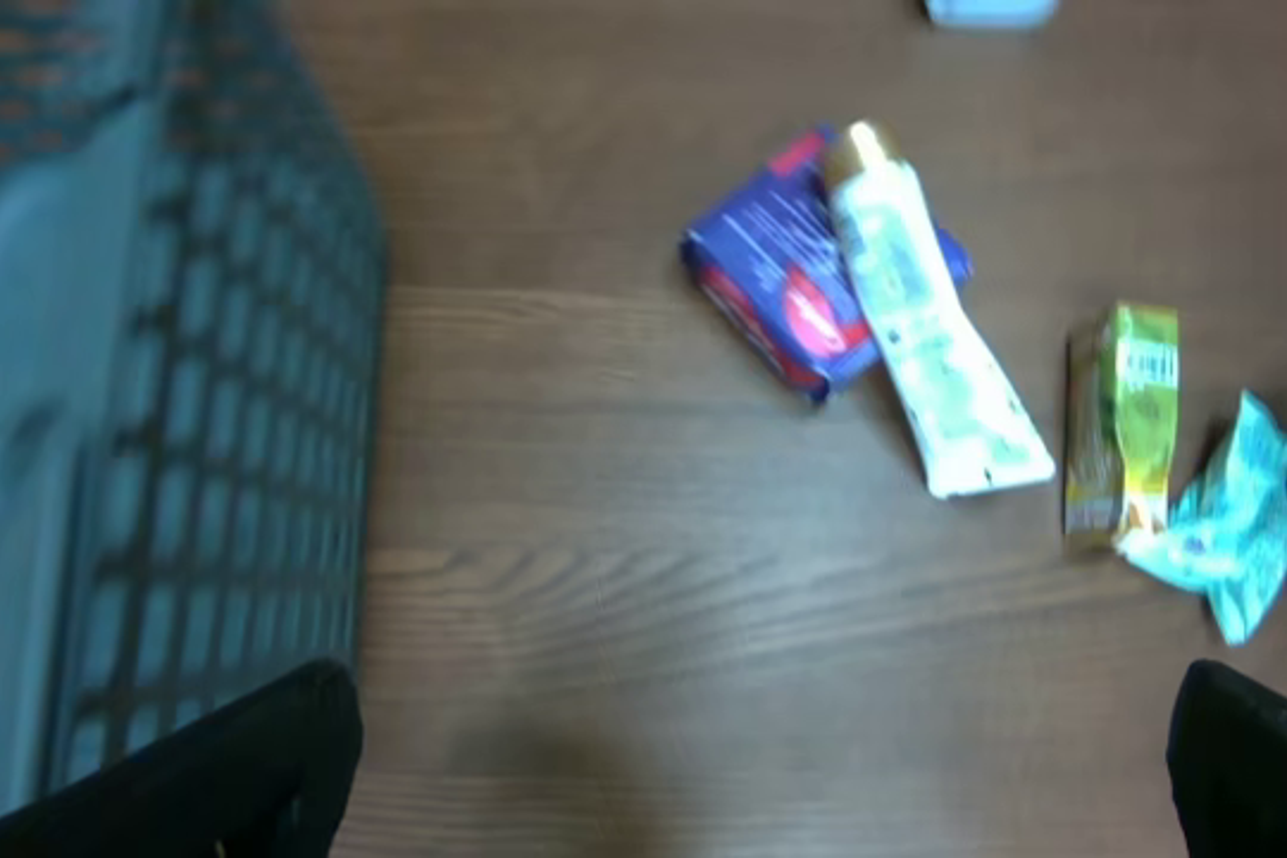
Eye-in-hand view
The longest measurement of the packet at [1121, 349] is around 13.4 centimeters.
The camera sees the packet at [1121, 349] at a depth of 43.7 centimeters.
